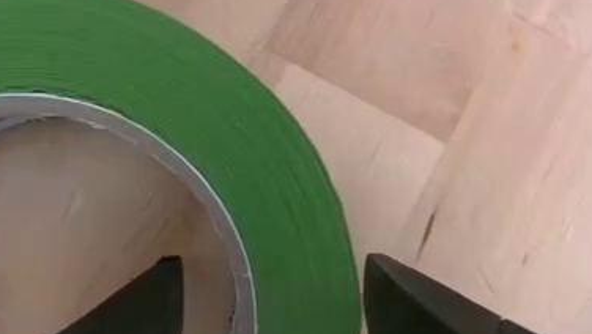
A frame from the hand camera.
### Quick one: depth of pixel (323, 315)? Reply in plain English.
I'd estimate 0.093 m.

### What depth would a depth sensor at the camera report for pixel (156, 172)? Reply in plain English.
It's about 0.109 m away.

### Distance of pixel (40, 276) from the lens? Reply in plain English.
About 0.105 m.

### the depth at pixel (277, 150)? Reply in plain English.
The camera is 0.090 m from pixel (277, 150).

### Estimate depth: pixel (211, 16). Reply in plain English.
Estimated at 0.110 m.

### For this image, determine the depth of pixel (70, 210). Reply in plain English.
I'd say 0.105 m.

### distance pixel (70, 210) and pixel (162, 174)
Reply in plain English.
Approximately 0.022 m.

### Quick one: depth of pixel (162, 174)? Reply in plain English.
Somewhere near 0.109 m.

